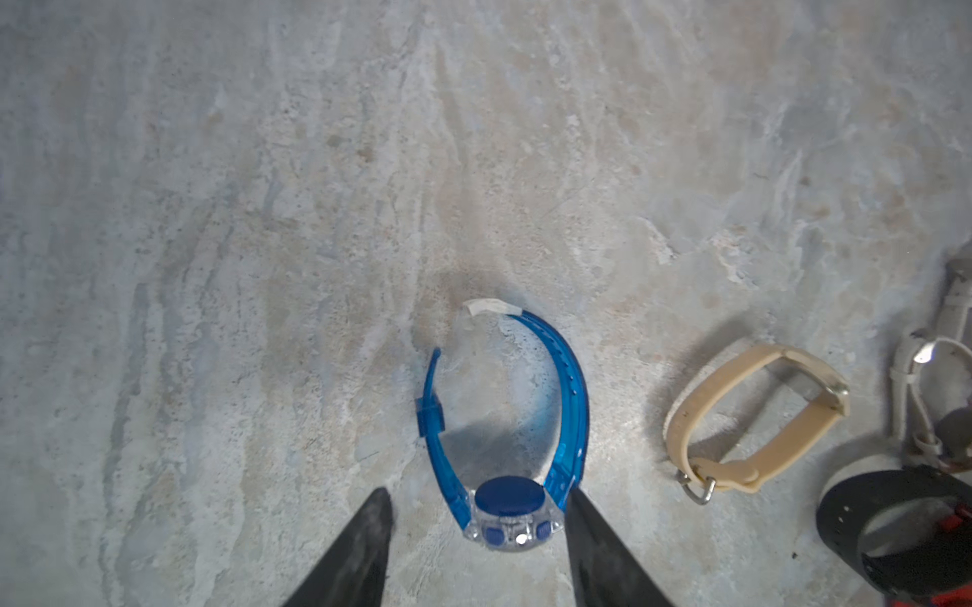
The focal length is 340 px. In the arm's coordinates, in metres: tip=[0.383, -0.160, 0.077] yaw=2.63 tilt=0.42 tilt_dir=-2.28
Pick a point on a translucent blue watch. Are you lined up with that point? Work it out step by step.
Translucent blue watch: at (507, 505)
Going straight down, the gripper lands at: (467, 418)
Gap right in the image ≈ 0.014 m
Gap up in the image ≈ -0.022 m
Image right, in the arm's axes = (cos(yaw), sin(yaw)) = (cos(2.63), sin(2.63)) = (-0.872, 0.490)
Image up, in the arm's axes = (-sin(yaw), cos(yaw)) = (-0.490, -0.872)
Move = gap right × image right + gap up × image up = 0.014 × (-0.872, 0.490) + (-0.022) × (-0.490, -0.872) = (-0.001, 0.026) m
Goal = tip + move = (0.383, -0.160) + (-0.001, 0.026) = (0.382, -0.134) m
Length of the move = √((-0.001)² + 0.026²) = 0.026 m
Lined up (within 0.02 m)? 0.026 ≥ 0.02, so no
